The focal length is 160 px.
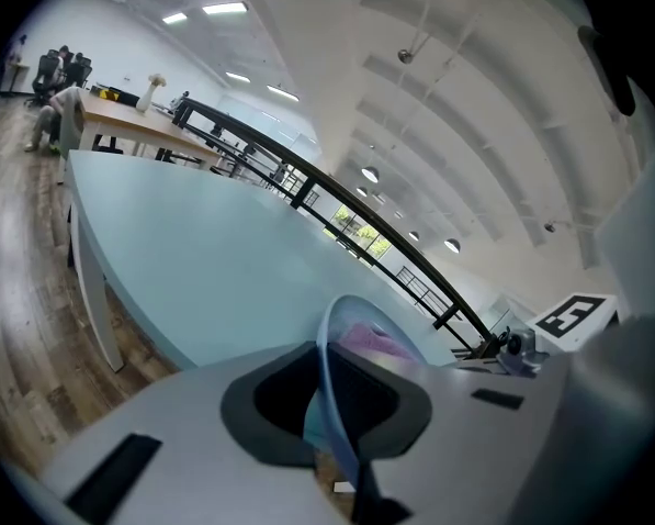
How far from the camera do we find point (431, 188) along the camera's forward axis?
4675 mm

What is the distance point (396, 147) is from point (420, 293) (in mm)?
5176

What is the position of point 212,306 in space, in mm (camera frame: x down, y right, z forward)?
(39, -100, 124)

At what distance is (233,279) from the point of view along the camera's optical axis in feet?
0.55

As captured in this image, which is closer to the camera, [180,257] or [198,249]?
[180,257]

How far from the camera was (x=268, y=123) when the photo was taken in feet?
14.93

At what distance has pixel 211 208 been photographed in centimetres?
25.4

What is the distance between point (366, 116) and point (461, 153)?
8.913 feet

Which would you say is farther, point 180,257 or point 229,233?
point 229,233

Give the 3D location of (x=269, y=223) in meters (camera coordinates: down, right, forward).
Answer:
(-0.098, -0.146, 0.397)

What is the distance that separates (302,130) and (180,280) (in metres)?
6.08

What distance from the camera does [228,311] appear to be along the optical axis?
0.13m

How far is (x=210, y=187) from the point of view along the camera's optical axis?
1.038 ft

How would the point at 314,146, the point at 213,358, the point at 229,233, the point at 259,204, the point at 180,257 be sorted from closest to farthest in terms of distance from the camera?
1. the point at 213,358
2. the point at 180,257
3. the point at 229,233
4. the point at 259,204
5. the point at 314,146

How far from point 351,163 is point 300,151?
6.258 ft

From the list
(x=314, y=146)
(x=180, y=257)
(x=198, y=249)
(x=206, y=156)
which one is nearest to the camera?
(x=180, y=257)

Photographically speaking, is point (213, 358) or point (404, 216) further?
point (404, 216)

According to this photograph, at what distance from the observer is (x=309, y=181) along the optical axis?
95.5 cm

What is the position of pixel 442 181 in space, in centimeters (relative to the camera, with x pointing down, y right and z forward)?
(-237.7, 341.7, 407.6)

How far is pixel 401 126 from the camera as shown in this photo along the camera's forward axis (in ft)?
11.01

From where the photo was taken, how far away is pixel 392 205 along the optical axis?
5.92 m

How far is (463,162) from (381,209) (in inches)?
134.17

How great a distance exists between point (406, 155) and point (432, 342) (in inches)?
214.30
